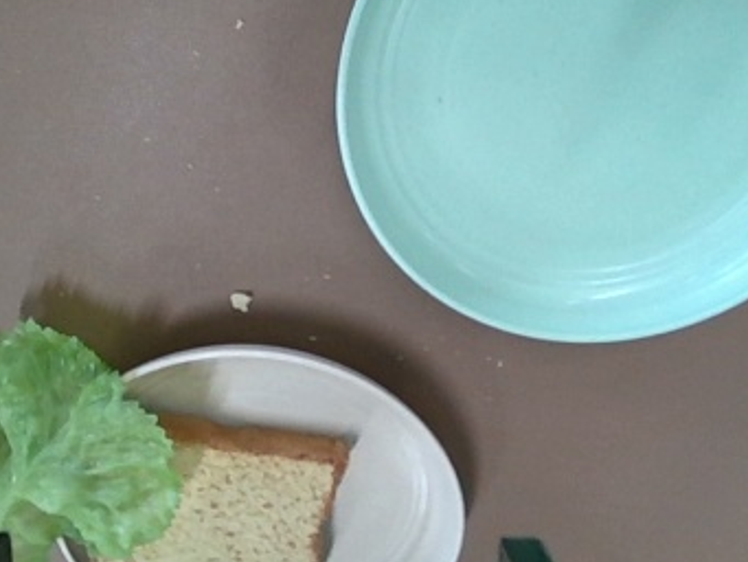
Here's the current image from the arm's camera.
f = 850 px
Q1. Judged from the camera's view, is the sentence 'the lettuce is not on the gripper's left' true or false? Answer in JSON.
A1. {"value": "false"}

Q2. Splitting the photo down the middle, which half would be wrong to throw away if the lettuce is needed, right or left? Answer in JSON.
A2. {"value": "left"}

